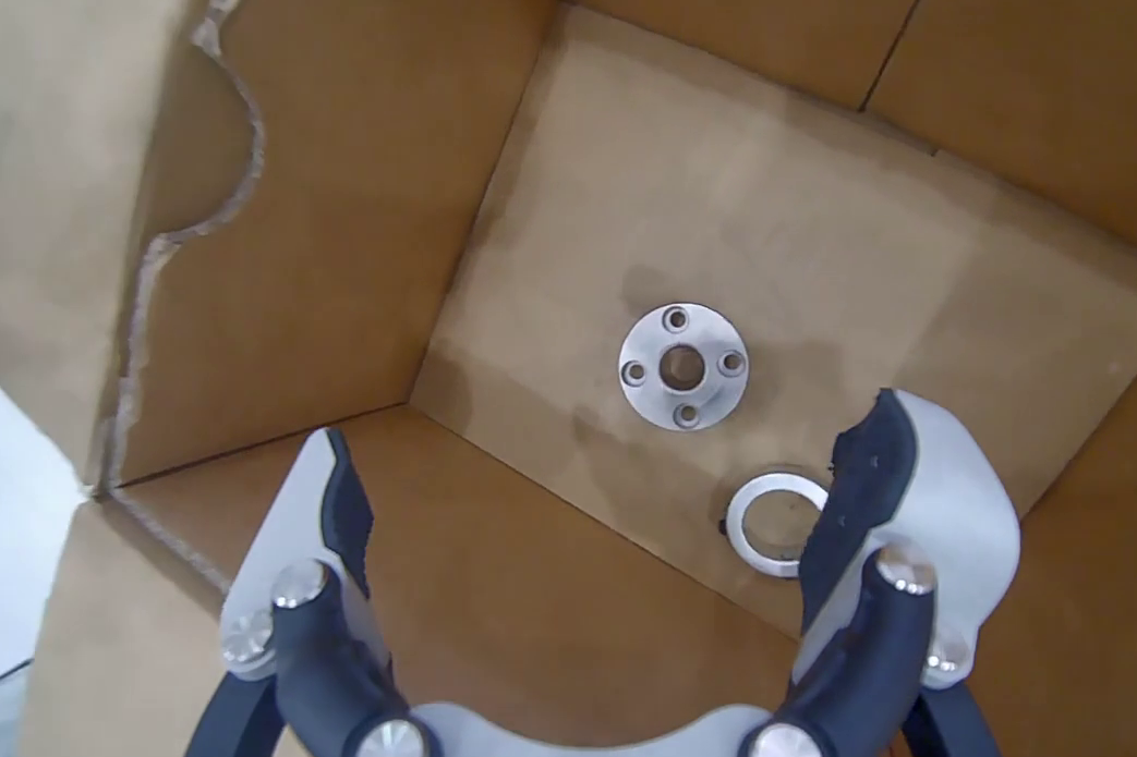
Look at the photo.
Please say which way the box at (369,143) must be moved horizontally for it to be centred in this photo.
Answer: right
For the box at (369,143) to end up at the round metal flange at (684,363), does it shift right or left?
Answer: right
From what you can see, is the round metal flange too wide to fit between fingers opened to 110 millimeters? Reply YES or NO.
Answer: NO
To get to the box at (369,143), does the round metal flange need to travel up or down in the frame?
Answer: up
